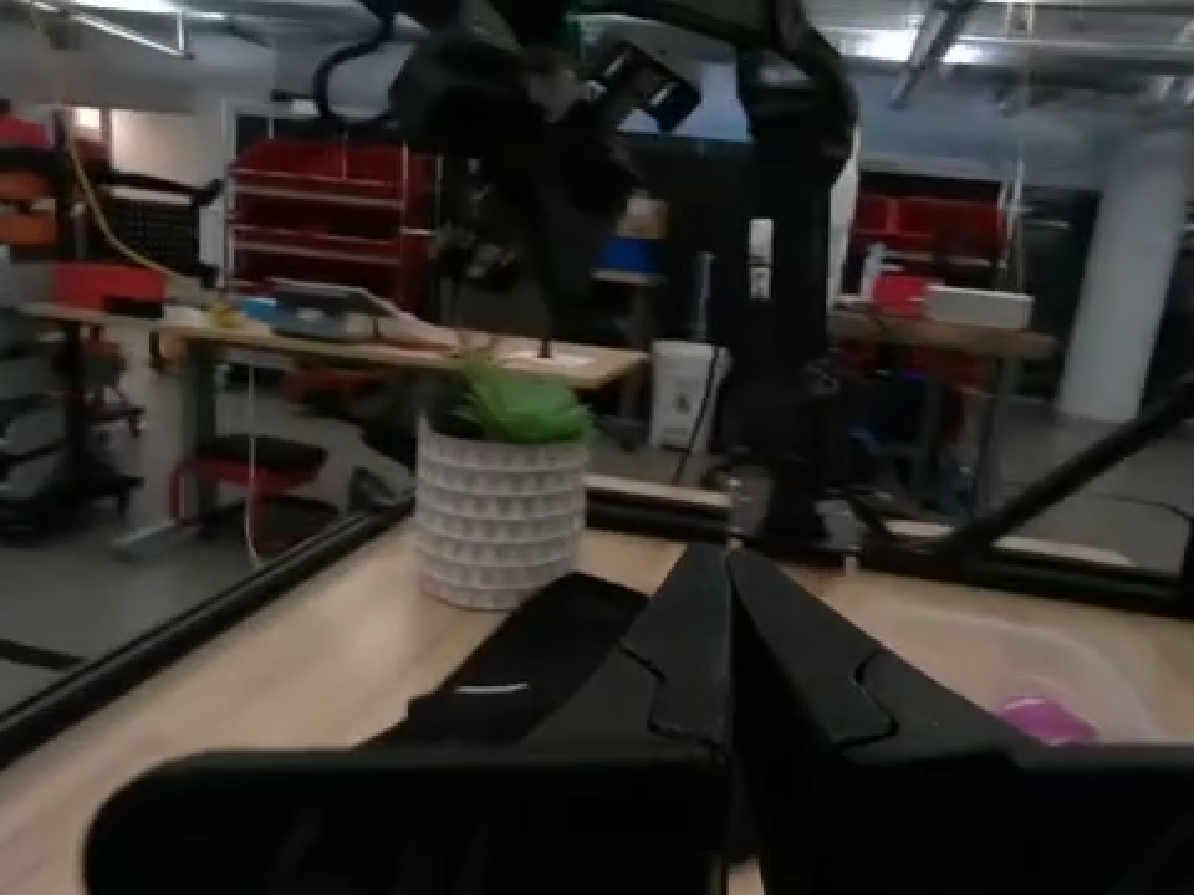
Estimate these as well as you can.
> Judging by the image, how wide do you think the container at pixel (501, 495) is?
About 5.0 in.
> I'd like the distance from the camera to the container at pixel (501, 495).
23.2 in from the camera.
